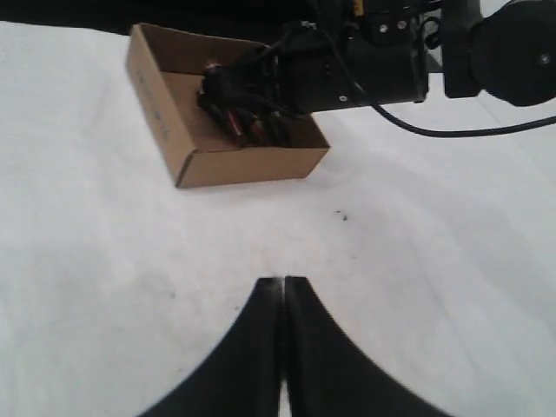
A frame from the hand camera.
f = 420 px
The camera is separated from the spot at (309, 133) by 0.435 metres.
Between the spot at (121, 46) and the spot at (553, 250), the one that comes first in depth is the spot at (121, 46).
The vector from the spot at (258, 342) to the spot at (309, 133) has a length of 0.367 metres.
As for the spot at (328, 89) and the spot at (495, 292), the farther away is the spot at (495, 292).
